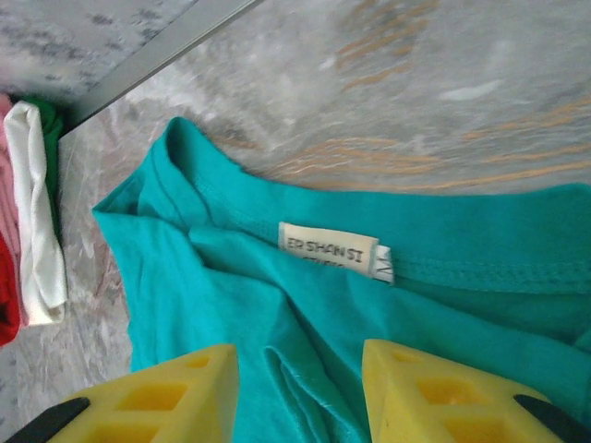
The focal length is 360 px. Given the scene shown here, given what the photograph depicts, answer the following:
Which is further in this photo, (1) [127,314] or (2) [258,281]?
(1) [127,314]

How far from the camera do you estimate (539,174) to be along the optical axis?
0.08m

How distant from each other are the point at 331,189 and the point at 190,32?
131mm

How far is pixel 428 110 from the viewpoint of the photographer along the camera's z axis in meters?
0.10

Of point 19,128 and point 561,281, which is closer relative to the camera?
point 561,281

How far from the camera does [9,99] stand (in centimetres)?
32.7

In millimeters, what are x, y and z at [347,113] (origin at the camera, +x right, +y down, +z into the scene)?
(16, -35, 116)

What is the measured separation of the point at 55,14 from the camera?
210 millimetres

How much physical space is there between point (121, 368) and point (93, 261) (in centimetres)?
8.7

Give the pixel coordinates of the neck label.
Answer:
(334,251)

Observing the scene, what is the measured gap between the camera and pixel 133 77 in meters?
0.24

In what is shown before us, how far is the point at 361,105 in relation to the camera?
4.41 inches

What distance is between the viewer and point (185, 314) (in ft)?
0.57

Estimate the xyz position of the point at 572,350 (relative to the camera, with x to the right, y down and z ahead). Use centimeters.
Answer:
(5.6, 2.6, 7.2)

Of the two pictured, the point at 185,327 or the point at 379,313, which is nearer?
the point at 379,313

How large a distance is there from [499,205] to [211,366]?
7.5 centimetres

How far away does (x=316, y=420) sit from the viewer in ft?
0.39

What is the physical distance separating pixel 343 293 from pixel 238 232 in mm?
56
